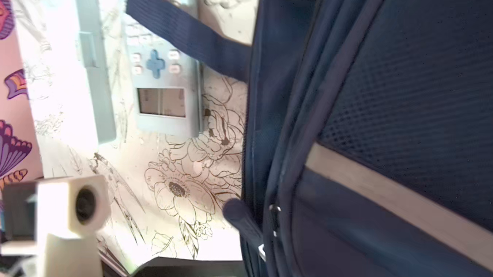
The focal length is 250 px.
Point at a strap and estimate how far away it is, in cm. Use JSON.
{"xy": [185, 36], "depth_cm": 18.7}
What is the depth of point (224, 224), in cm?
24.4
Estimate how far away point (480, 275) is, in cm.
8.2
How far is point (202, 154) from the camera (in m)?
0.235
